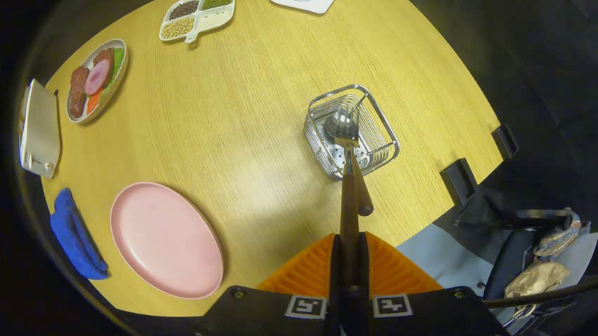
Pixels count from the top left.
Can you tell how far the yellow wooden table near [250, 96] is from the camera? Tell me briefly.
0.326 m.
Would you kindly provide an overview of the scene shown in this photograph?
The view looks down on a light wooden table with a rounded edge, on which there are a pink oval plate, a blue cloth, a dish of colourful food items and a divided white tray. A gripper with orange fingers reaches in from the bottom edge, near utensils at a metal wire basket. The surroundings beyond the table are mostly dark.
what depth is the point near [319, 3] at
Tell me briefly.
Somewhere near 0.362 m.
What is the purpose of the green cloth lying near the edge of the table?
The cloth is blue, not green; its purpose is unclear.
Measure the straight-line distance from the point near [319, 3] to the spot at [484, 211]. Tell me briefly.
roughly 1.619 m
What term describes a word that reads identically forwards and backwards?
A palindrome.
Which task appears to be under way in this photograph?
Apparently placing utensils into, or taking them from, a wire basket.
I want to know how far the spot at [460, 91] is from the camera. Tell me briefly.
Close to 0.363 m.
